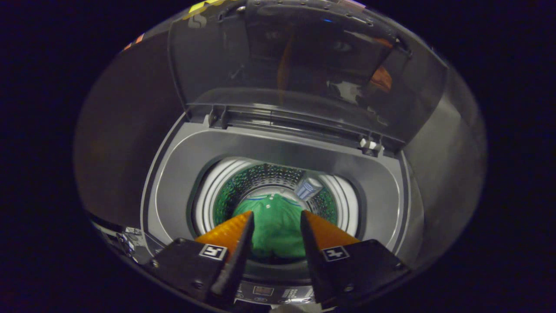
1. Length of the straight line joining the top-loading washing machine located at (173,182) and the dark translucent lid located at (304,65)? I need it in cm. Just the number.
25.0
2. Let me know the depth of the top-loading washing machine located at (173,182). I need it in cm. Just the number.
16.4
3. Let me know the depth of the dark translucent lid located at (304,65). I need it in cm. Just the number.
11.4
